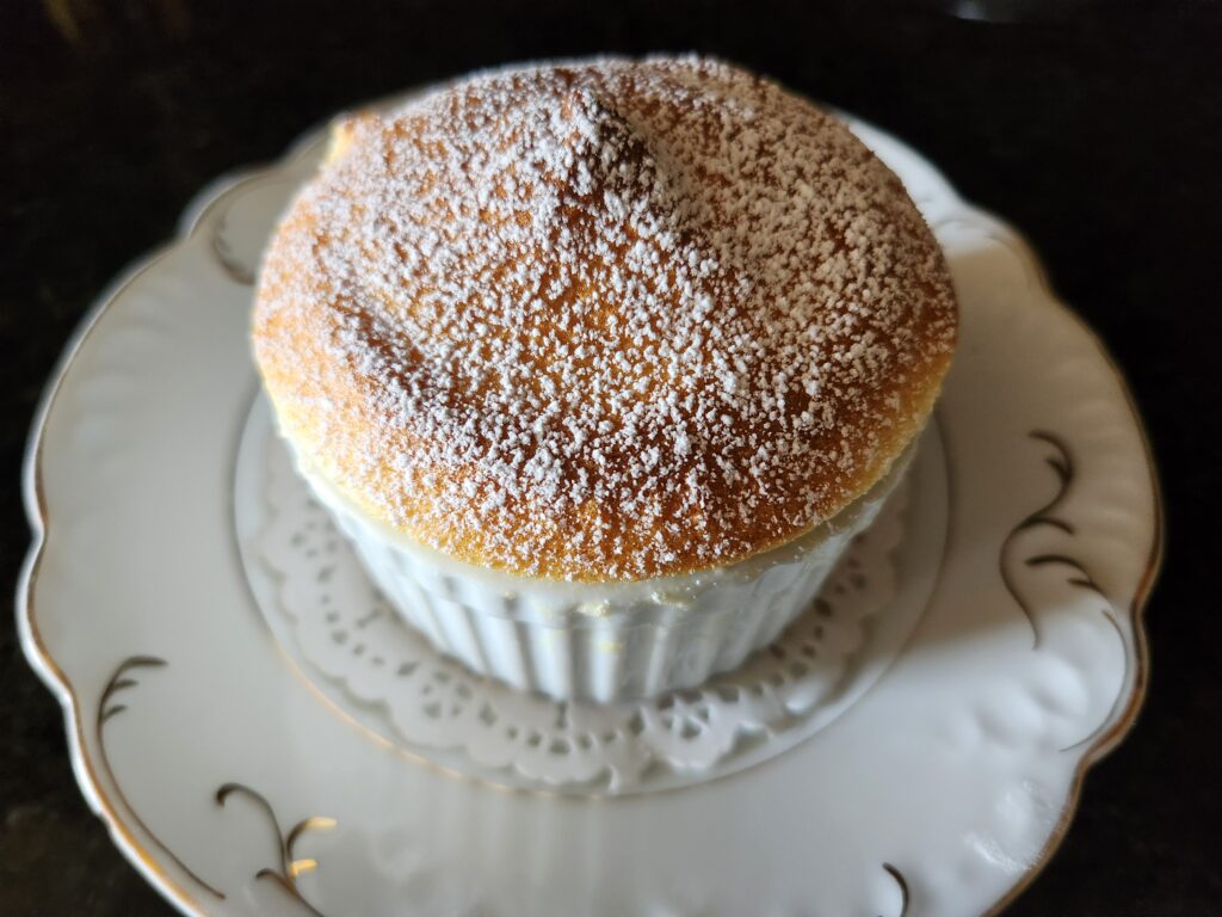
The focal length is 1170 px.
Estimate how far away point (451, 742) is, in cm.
17.6
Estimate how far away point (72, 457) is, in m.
0.195
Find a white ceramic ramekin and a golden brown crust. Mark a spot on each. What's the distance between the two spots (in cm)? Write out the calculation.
White ceramic ramekin: at (602, 616), depth ≈ 15.7 cm
Golden brown crust: at (602, 319), depth ≈ 15.8 cm
Gap across the image ≈ 4.0 cm
Depth gap = 15.8 - 15.7 = 0.1 cm
Straight-line distance = √(gap across the image² + depth gap²) = √(4.0² + 0.1²) = 4.0 cm
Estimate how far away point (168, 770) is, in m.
0.166
